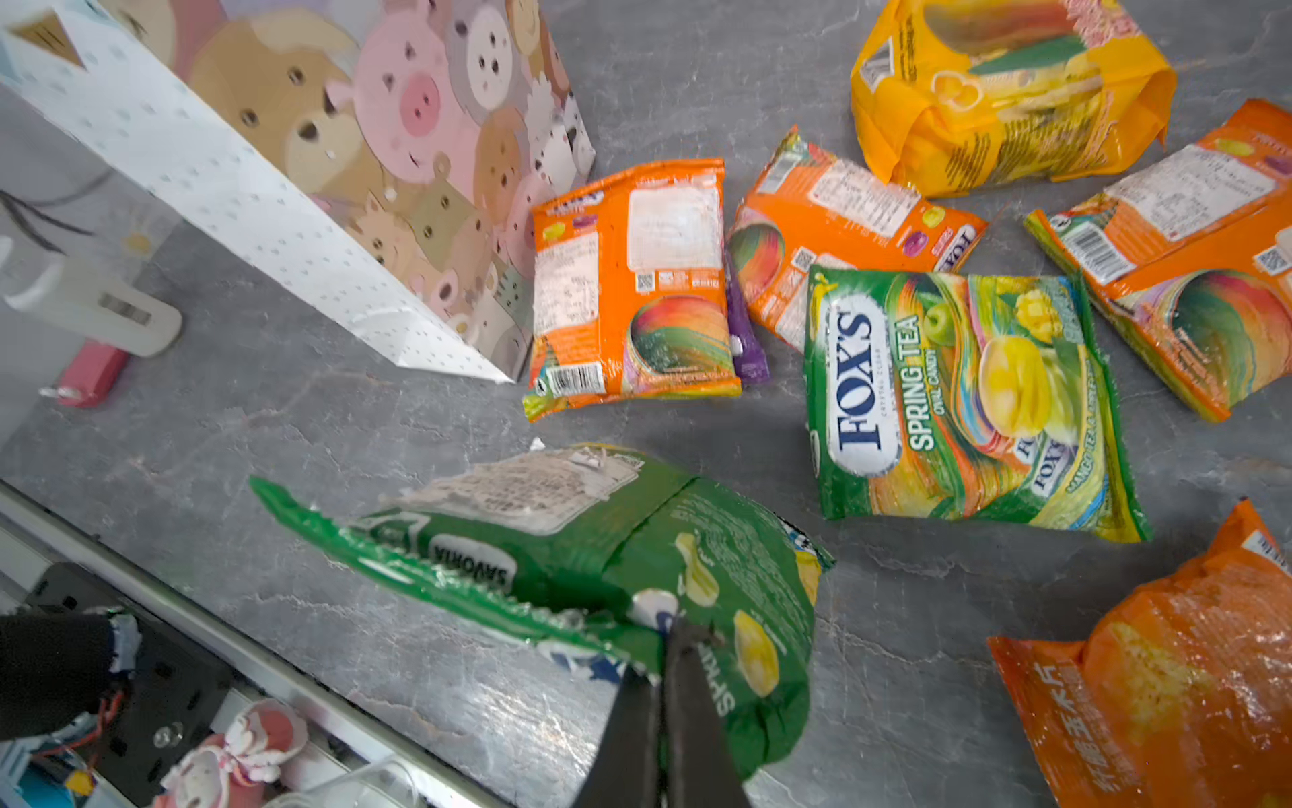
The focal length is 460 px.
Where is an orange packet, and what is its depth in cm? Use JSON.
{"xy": [630, 276], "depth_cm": 27.5}
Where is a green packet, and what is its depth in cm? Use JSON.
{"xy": [966, 422], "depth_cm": 22.6}
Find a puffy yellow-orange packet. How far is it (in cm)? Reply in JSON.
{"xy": [1155, 708], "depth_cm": 17.7}
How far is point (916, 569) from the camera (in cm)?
23.9
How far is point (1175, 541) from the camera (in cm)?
22.2
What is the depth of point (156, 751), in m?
0.270
